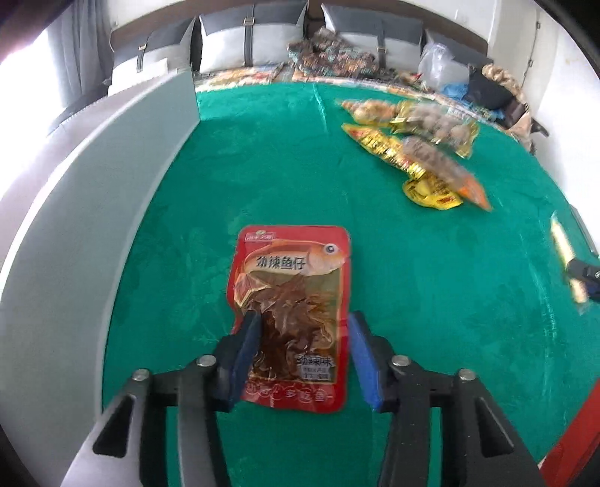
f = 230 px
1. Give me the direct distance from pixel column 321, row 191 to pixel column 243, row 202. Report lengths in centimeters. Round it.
7 centimeters
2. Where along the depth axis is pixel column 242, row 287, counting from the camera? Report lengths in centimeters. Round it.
Approximately 13 centimeters.
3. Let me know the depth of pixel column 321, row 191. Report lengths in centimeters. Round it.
Close to 20 centimeters.
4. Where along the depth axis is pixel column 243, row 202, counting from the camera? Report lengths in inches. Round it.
About 7 inches.
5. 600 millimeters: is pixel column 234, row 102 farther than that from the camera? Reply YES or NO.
NO
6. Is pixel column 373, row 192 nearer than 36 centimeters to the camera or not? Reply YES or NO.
YES
